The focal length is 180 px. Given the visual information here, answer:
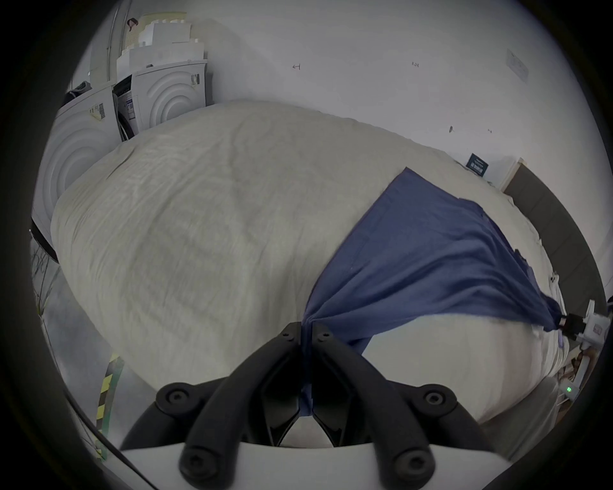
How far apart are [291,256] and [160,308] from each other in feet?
0.507

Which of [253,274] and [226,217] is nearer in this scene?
[253,274]

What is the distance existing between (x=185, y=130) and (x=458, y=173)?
1.087 metres

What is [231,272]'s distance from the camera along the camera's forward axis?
0.177 m

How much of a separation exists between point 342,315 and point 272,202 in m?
0.178

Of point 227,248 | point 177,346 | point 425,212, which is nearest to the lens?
point 177,346

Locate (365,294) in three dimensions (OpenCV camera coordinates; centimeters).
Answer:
(6.1, 5.1, 17.9)

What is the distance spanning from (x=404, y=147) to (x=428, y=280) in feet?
2.074

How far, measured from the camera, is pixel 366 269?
0.643ft

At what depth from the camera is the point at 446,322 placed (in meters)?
0.177

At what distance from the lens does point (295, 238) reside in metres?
0.217

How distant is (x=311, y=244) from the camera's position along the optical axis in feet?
0.703

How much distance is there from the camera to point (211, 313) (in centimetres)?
14.8

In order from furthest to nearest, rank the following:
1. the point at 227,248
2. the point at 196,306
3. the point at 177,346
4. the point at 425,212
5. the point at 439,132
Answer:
the point at 439,132, the point at 425,212, the point at 227,248, the point at 196,306, the point at 177,346

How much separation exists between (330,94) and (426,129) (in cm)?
60.2

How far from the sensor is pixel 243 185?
0.267m

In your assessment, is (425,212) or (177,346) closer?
(177,346)

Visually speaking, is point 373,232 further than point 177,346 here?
Yes

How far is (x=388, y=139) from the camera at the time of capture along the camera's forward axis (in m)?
0.615

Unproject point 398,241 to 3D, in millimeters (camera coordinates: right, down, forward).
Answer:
(129, -5, 233)

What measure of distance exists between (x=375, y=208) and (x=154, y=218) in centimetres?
34.3

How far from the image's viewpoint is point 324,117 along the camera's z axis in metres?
0.688

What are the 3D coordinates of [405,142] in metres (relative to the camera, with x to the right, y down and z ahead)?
(0.454, -0.475, 0.665)
